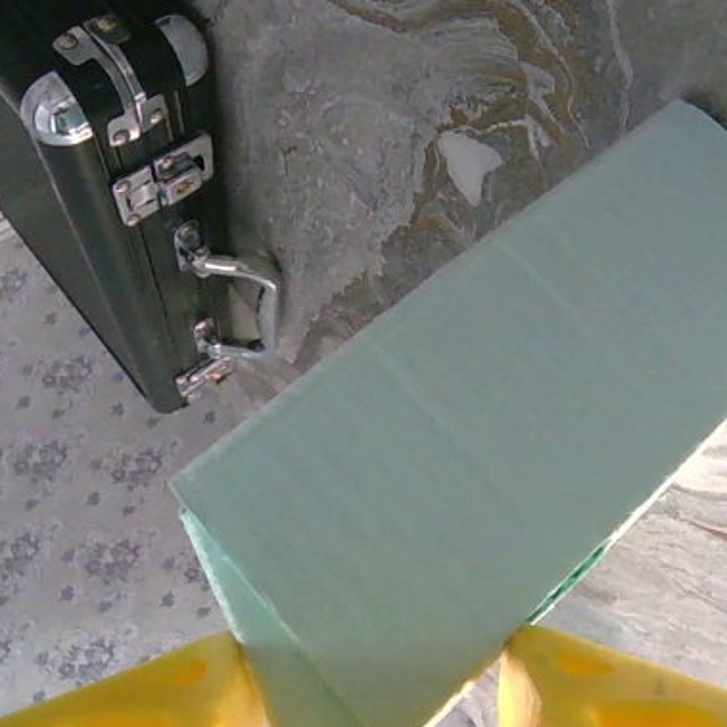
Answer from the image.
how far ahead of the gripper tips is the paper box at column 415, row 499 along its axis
0.7 centimetres along the approach axis.
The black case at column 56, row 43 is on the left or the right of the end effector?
Looks like left.
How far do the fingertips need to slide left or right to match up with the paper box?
0.4 centimetres to the right to line up with the paper box.
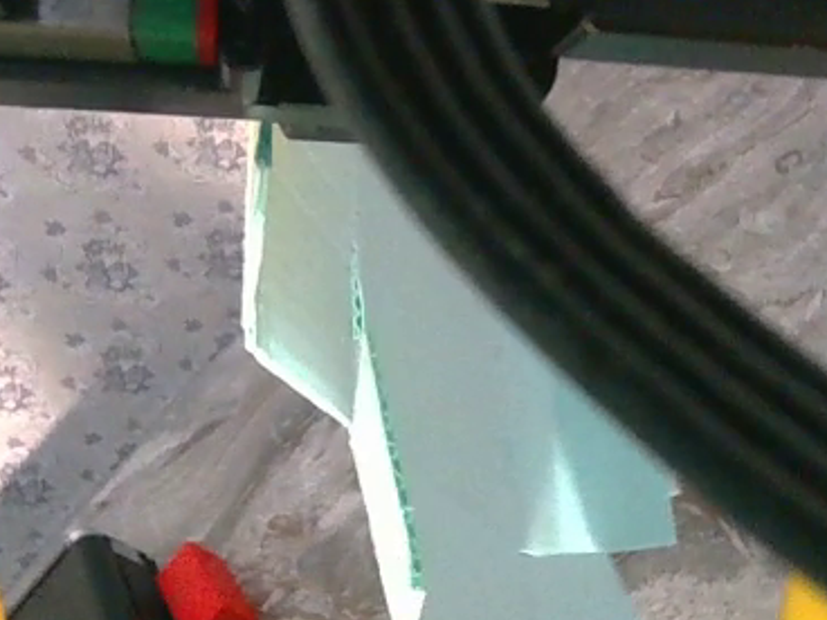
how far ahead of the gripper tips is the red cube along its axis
27.3 centimetres along the approach axis.
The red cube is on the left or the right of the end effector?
Looks like left.
